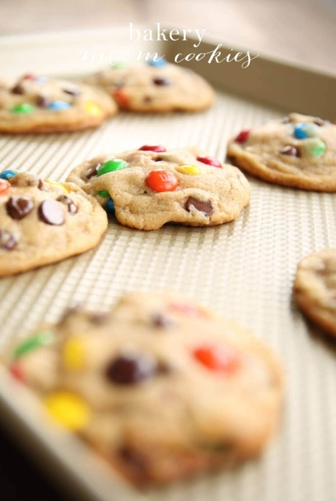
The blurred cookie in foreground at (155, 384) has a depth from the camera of 23.4 cm.
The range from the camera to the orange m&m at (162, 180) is 34.8 cm.
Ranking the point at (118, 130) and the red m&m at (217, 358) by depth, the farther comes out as the point at (118, 130).
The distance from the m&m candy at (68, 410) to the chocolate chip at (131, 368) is 2.0 cm.
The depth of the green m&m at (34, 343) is 25.3 cm.
